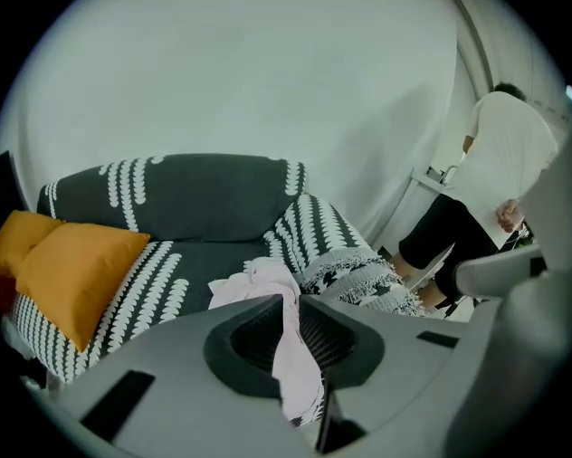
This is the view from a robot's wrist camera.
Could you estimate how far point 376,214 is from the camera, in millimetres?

832 mm.

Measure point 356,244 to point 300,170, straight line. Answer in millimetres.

328 mm.

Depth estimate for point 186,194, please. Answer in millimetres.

378 mm.

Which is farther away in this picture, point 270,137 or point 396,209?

Point 396,209.

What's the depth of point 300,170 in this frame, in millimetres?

471 mm.

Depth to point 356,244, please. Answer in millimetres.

287 mm.

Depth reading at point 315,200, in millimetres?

449 mm.

